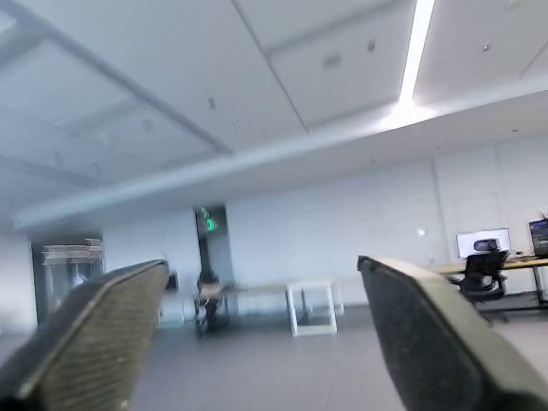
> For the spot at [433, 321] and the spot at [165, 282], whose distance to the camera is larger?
the spot at [165, 282]
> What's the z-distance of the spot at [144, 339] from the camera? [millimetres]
approximately 73 mm
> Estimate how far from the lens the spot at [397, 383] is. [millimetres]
approximately 73 mm
